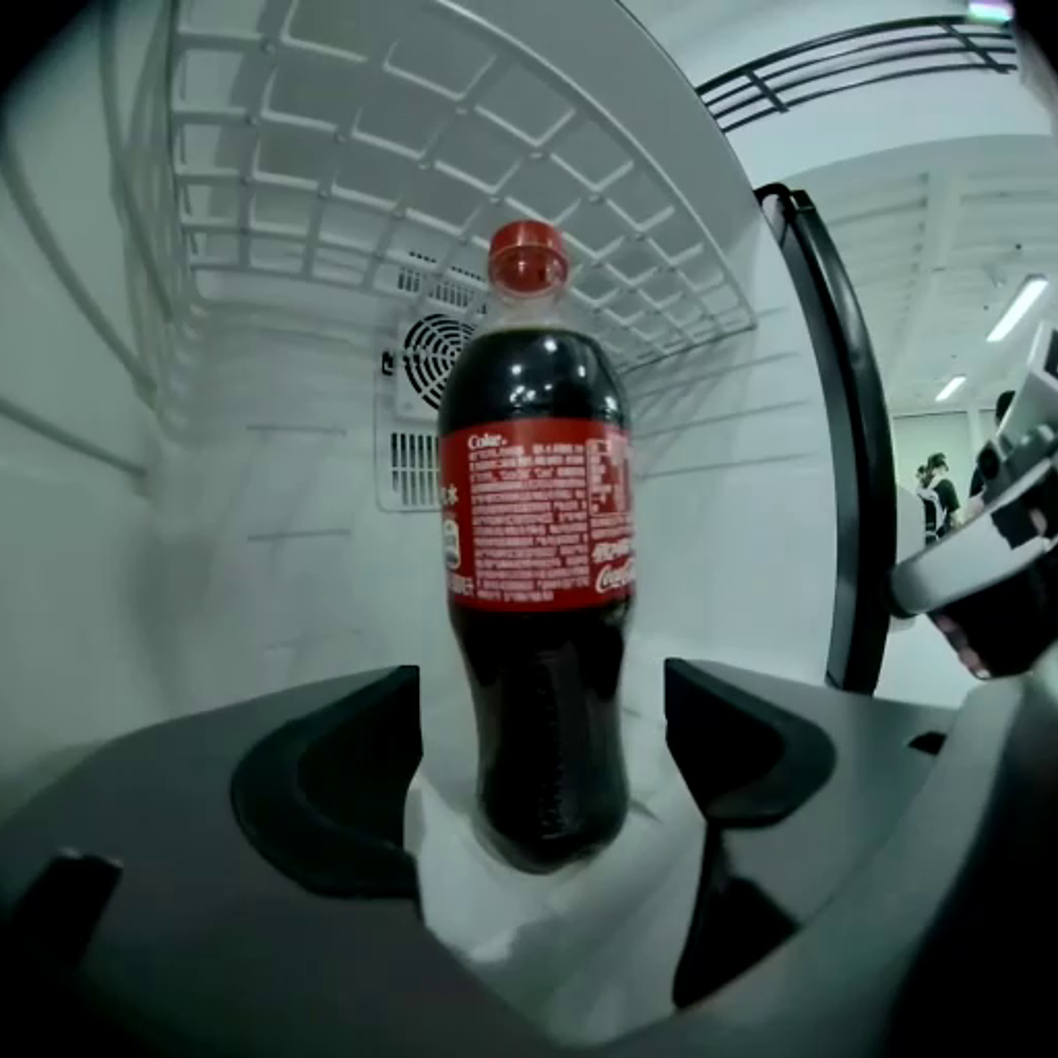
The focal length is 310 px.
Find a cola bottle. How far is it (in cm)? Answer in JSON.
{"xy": [534, 414], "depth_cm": 7.2}
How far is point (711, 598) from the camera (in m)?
0.256
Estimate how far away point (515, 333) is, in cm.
7.7
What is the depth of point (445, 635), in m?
0.197
